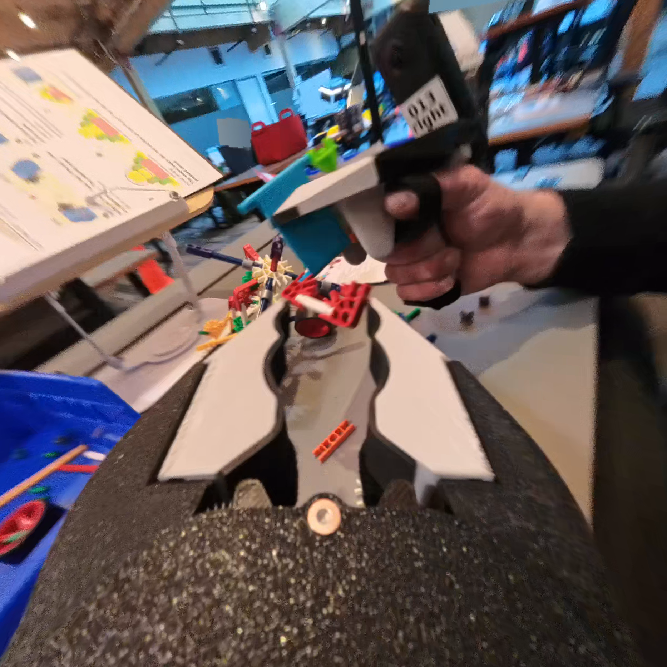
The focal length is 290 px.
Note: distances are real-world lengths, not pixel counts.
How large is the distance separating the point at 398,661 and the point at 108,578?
0.046 metres

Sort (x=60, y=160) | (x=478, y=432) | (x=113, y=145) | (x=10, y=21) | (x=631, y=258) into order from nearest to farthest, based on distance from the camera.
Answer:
1. (x=478, y=432)
2. (x=631, y=258)
3. (x=60, y=160)
4. (x=113, y=145)
5. (x=10, y=21)

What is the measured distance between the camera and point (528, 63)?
2.286 metres

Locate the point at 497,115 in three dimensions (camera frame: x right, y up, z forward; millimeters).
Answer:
(841, 1125, 1487)

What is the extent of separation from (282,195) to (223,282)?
0.452 metres

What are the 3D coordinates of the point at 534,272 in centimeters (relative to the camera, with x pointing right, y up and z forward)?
(16.9, 5.2, 24.4)

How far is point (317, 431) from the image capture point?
24.4 centimetres

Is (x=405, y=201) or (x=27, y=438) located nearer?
(x=405, y=201)

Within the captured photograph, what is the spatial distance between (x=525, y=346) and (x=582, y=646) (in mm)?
248

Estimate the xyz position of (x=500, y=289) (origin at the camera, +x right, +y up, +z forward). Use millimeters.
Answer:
(181, 48, 314)

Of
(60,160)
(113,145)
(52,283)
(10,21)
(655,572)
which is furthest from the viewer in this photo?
(10,21)

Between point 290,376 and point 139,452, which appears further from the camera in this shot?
point 290,376

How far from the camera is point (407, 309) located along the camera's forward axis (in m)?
0.335

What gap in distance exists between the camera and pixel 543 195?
0.226m

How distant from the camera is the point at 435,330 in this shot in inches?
11.59

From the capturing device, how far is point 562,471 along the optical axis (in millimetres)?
173

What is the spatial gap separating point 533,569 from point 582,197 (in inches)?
11.20

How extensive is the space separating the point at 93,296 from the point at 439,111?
1556 millimetres

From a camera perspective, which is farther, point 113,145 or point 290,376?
point 113,145

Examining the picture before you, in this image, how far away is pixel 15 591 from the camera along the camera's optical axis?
15.8 centimetres

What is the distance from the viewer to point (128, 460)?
0.064 meters

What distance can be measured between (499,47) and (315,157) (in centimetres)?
294.7

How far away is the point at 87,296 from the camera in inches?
47.50
